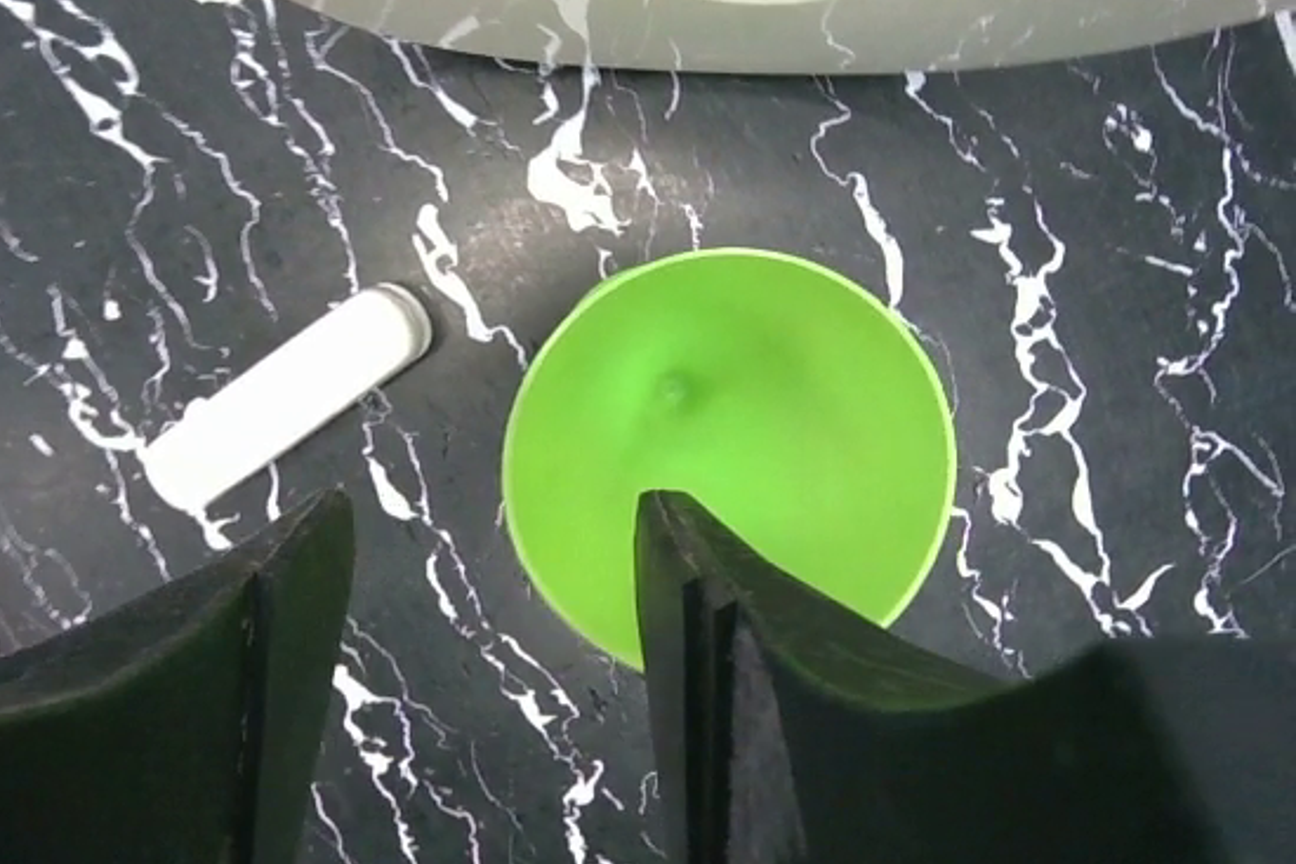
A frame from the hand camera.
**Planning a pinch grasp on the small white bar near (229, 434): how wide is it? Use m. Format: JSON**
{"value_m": 0.028}

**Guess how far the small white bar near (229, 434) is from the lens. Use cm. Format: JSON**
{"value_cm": 30.3}

